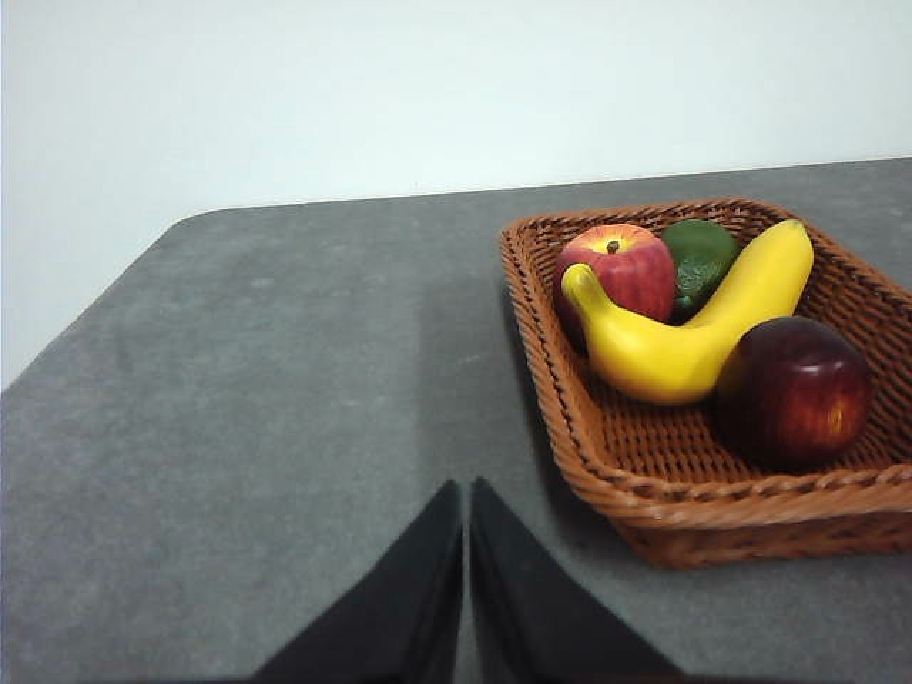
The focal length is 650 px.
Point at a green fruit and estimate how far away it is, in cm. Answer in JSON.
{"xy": [704, 248], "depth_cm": 39.3}
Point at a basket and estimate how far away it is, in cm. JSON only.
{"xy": [691, 506], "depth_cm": 20.9}
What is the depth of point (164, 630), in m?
0.252
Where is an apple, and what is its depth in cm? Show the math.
Pixel: (795, 388)
Edge pixels: (769, 468), (818, 322)
Size in the image = √((818 - 769)² + (468 - 322)²) = 154 px
Actual size ≈ 6.7 cm
Distance from the camera = focal length · actual size / size in the image = 650 · 6.7 / 154 = 28.3 cm
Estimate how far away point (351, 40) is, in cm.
62.9
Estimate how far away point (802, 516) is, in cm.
20.7
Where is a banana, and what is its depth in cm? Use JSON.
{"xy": [663, 364], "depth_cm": 30.1}
